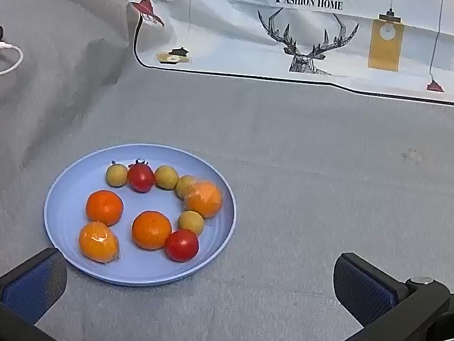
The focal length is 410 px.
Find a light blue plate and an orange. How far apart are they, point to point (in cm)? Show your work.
Light blue plate: pixel (138, 268), depth ≈ 37.8 cm
Orange: pixel (150, 228), depth ≈ 38.6 cm
Offset across the image ≈ 3.9 cm
Depth offset = 38.6 - 37.8 = 0.8 cm
Distance = √(offset across the image² + depth offset²) = √(3.9² + 0.8²) = 4.0 cm
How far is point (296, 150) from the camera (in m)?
0.541
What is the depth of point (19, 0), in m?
0.490
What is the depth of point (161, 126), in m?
0.569
